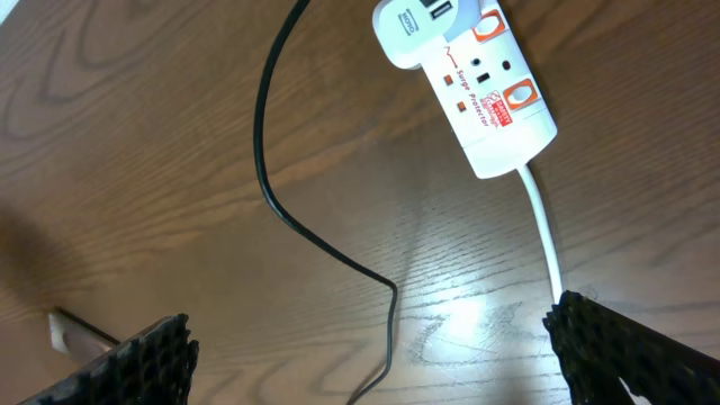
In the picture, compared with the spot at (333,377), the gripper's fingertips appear higher.
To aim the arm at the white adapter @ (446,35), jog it 57 millimetres to the right and 71 millimetres up.
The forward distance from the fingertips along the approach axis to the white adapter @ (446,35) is 188 millimetres.
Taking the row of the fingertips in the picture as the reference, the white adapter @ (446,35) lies above it.
